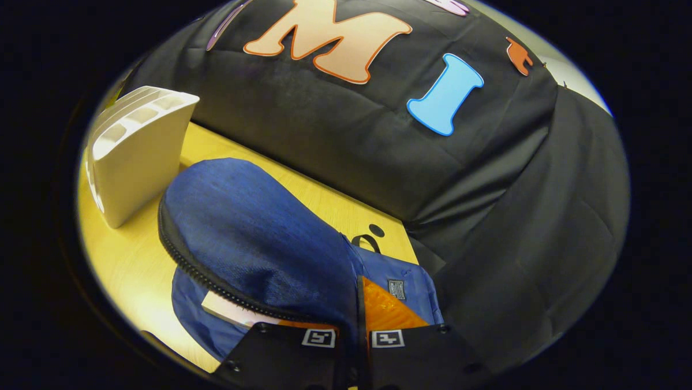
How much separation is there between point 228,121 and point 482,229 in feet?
3.452

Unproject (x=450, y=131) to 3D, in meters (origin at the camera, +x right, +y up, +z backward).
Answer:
(0.302, 0.214, -0.448)

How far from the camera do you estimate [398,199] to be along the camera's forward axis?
58.7 cm

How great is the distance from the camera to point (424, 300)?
0.797 feet

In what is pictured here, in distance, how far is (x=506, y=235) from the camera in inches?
19.76

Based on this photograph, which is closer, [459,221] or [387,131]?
[387,131]

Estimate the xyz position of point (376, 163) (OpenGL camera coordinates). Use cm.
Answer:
(8.7, 10.2, -52.1)

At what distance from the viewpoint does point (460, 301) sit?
533 mm

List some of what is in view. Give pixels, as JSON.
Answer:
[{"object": "bookshelf", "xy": [138, 149]}, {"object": "book", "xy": [234, 312]}, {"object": "schoolbag", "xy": [257, 236]}]

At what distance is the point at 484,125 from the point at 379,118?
0.351 metres

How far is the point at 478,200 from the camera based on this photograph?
577mm

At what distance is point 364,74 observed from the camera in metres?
0.377

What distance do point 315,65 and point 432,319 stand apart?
65.8 cm

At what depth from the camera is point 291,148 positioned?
19.81 inches

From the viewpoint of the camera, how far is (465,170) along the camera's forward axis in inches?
20.19

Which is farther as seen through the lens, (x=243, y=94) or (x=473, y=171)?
(x=473, y=171)

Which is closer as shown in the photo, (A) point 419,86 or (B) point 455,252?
(A) point 419,86

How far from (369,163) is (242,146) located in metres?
0.400
